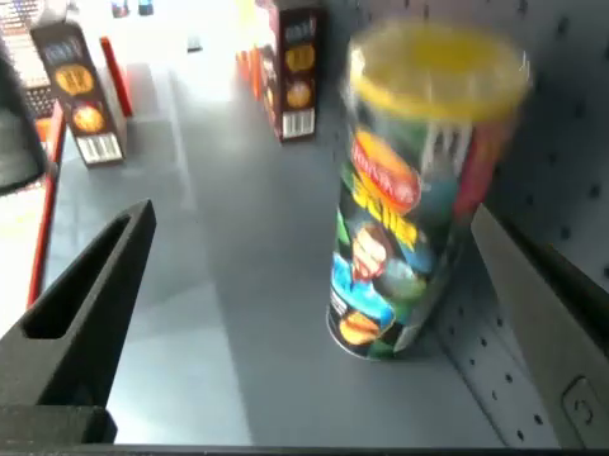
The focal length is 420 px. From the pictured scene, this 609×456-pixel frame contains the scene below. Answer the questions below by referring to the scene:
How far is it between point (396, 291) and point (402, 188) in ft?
0.252

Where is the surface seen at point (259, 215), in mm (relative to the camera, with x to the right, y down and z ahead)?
(-46, -12, 414)

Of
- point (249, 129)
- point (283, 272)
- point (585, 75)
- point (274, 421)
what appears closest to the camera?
point (585, 75)

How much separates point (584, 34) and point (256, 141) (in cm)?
37.7

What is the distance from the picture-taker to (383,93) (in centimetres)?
16.5

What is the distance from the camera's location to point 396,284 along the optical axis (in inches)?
9.36

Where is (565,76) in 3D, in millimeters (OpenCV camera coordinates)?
(109, -63, 176)

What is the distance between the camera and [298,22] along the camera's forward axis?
1.267 feet

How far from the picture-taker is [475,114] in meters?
0.159

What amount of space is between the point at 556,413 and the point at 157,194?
1.317 feet

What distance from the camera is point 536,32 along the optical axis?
0.182 m

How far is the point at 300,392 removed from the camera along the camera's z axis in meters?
0.294

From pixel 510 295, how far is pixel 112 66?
490 millimetres

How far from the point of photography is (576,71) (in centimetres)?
17.1

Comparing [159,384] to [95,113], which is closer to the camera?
[159,384]

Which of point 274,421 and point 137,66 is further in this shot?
point 137,66

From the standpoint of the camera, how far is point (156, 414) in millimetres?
276

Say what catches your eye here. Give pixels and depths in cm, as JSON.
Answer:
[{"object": "upright can", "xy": [416, 190], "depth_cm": 18.7}]
